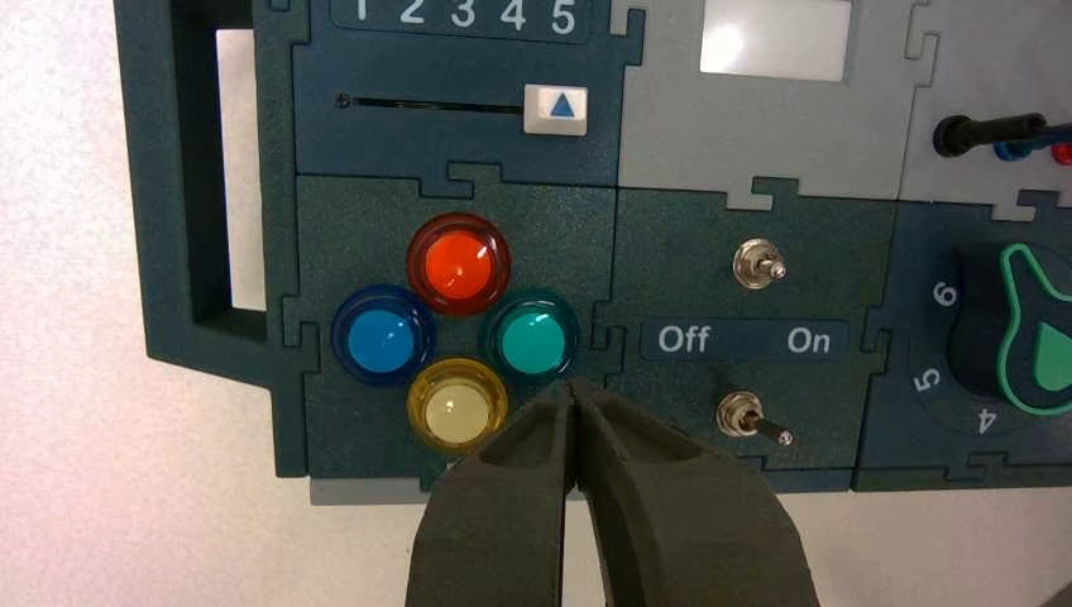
Does the green button @ column 531, row 343 surpass 1.8 cm in width? Answer in JSON. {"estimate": true}
In the actual world, the green button @ column 531, row 343 is how far from the white cap @ column 555, row 110? [centimeters] Answer in JSON. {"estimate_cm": 7.0}
Camera distance of the green button @ column 531, row 343? [centimeters] Answer in JSON. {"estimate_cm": 17.2}
How far back from the lens is the white cap @ column 555, row 110? [centimeters] Answer in JSON. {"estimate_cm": 15.5}
